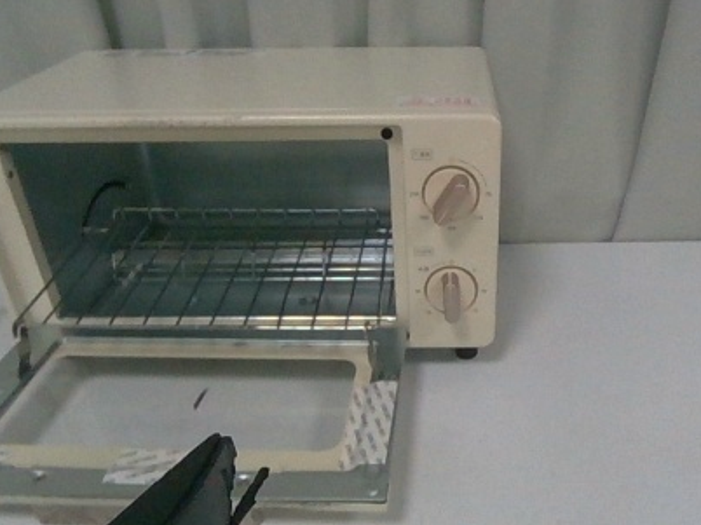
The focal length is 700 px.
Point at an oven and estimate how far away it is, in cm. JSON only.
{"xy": [224, 232], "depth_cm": 60.8}
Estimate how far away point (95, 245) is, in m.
0.547
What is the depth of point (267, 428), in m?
0.453
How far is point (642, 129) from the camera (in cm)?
60.6
